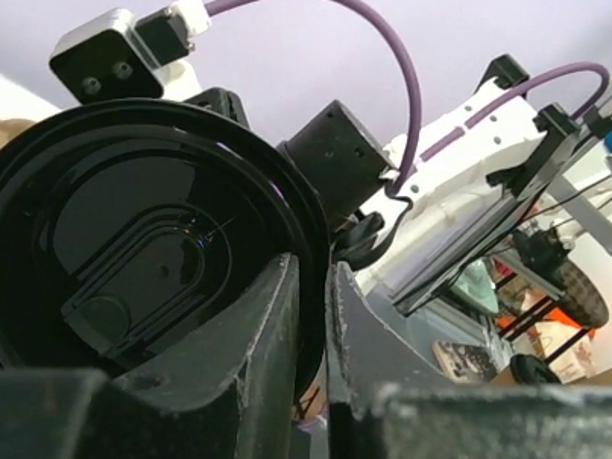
Prompt: Determine whether pixel [263, 129] is positioned at a distance of less than 0.5 meters from the camera.
[a] Yes
[b] No
Response: b

Prompt: Where along the depth axis is pixel [192, 11], counting from the camera?
[a] 0.570 meters
[b] 0.153 meters
[c] 0.296 meters
[d] 0.080 meters
Response: c

Prompt: Tell me how much more distant pixel [207, 61] is than pixel [47, 256].
[a] 1.295 meters
[b] 2.717 meters
[c] 0.617 meters
Response: c

Prompt: Quick check: how far is pixel [207, 61] from pixel [567, 129]?
[a] 0.471 meters
[b] 0.239 meters
Response: a

Prompt: How much distance separates the camera from pixel [567, 129]?
[a] 0.483 meters
[b] 0.705 meters
Response: a

Prompt: Camera-to-pixel [140, 158] range?
[a] 0.029 meters
[b] 0.050 meters
[c] 0.087 meters
[d] 0.151 meters
Response: d

Prompt: How far from the camera would you say pixel [120, 278] is?
[a] 0.160 meters
[b] 0.088 meters
Response: a

